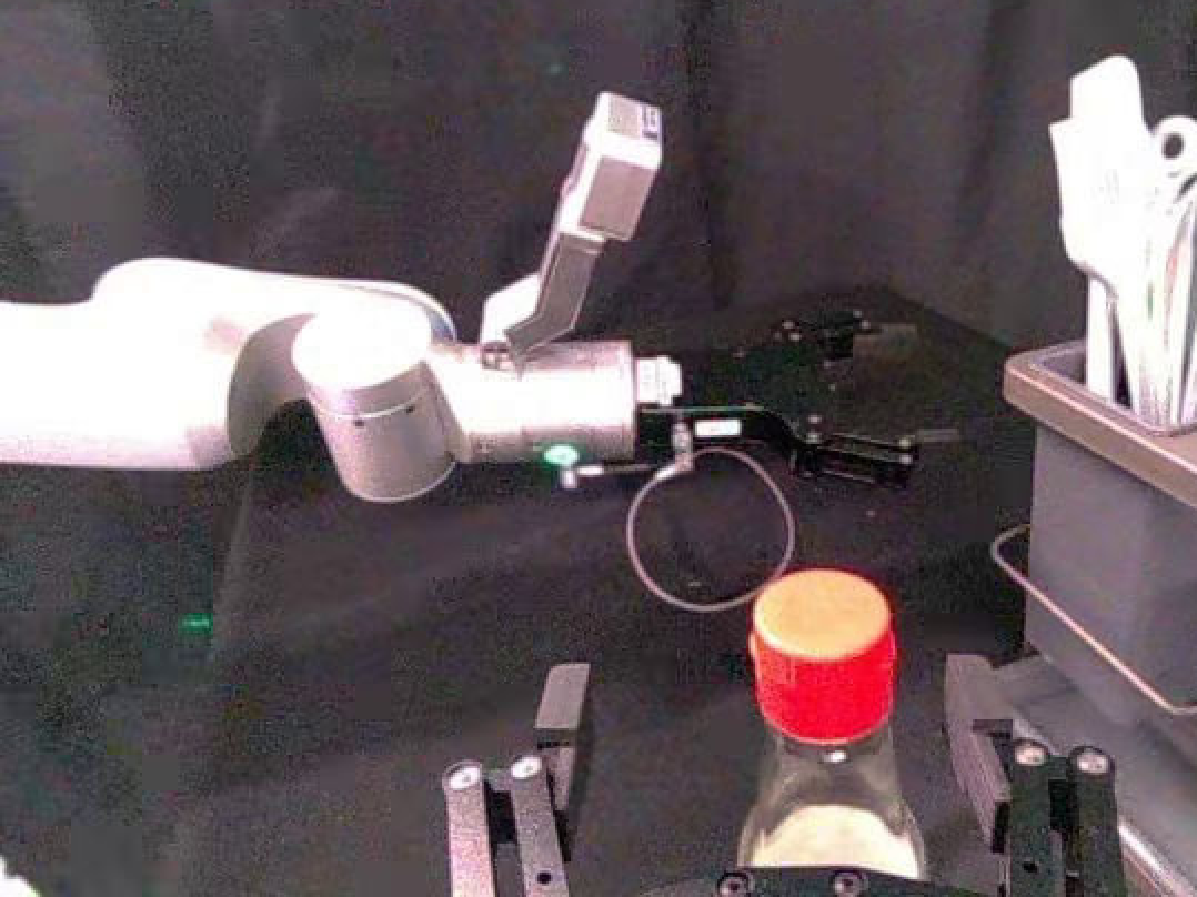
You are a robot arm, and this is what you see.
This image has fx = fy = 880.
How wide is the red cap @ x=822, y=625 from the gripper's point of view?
~2.9 centimetres
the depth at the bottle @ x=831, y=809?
~18.6 centimetres
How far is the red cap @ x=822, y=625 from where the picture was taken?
~18.0 centimetres
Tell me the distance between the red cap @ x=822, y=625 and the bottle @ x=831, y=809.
~4.2 centimetres
